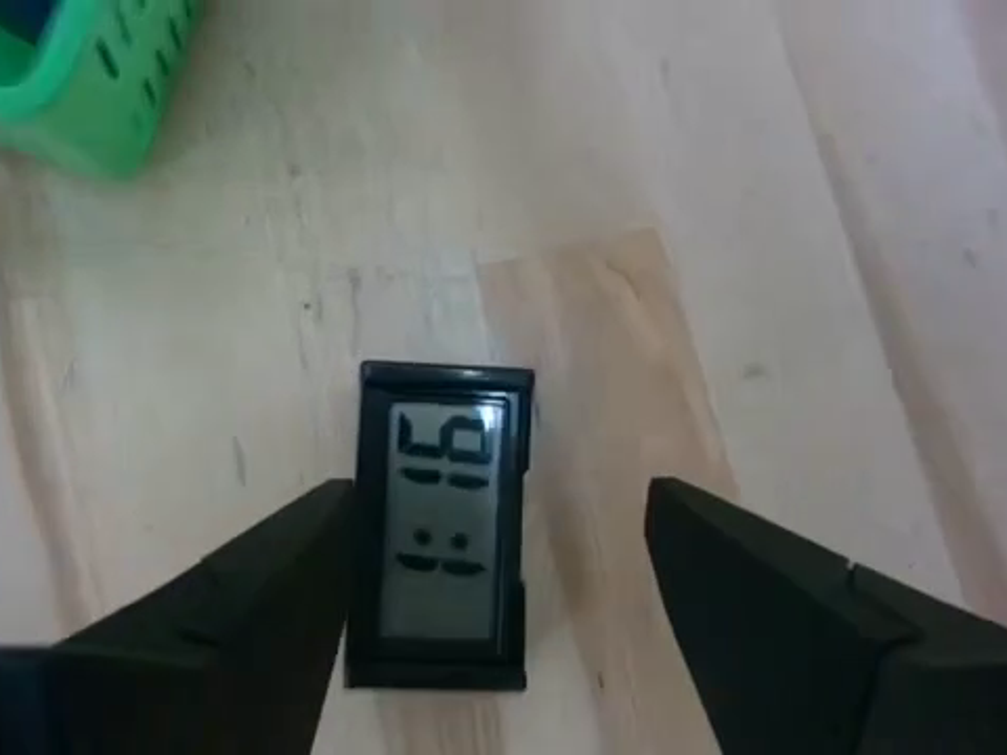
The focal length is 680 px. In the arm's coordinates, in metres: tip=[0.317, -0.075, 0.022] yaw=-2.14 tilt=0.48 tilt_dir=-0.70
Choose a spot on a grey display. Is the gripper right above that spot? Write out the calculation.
Grey display: pixel (443, 523)
Spot straight below the gripper: (497, 499)
Error right in the picture ≈ -0.009 m
Error up in the picture ≈ -0.005 m
Picture right, in the arm's axes = (cos(yaw), sin(yaw)) = (cos(-2.14), sin(-2.14)) = (-0.539, -0.842)
Picture up, in the arm's axes = (-sin(yaw), cos(yaw)) = (0.842, -0.539)
Move = error right × picture right + error up × picture up = -0.009 × (-0.539, -0.842) + (-0.005) × (0.842, -0.539) = (0.001, 0.010) m
New position = tip + move = (0.317, -0.075) + (0.001, 0.010) = (0.318, -0.065) m
Distance to move = √(0.001² + 0.010²) = 0.010 m
Lined up (within 0.02 m)? 0.010 < 0.02, so yes
